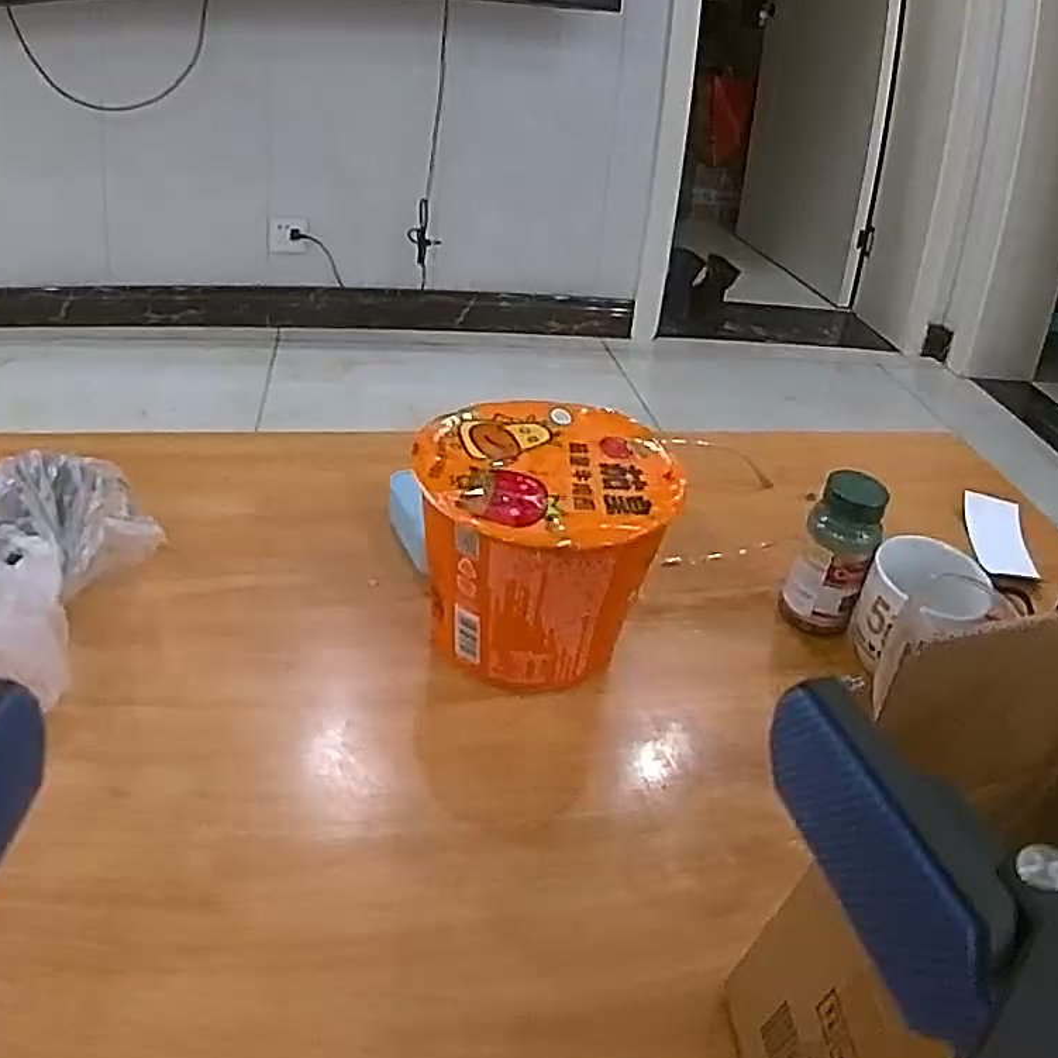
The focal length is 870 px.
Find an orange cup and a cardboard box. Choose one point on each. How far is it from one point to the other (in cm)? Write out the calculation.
Orange cup: at (550, 505), depth ≈ 40.6 cm
Cardboard box: at (1019, 714), depth ≈ 22.0 cm
Difference across the image ≈ 14.4 cm
Depth difference = 40.6 - 22.0 = 18.6 cm
Total distance = sqrt(difference across the image^2 + depth difference^2) = sqrt(14.4^2 + 18.6^2) = 23.5 cm
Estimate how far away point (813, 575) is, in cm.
46.4
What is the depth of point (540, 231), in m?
2.024
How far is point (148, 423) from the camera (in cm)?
163.3
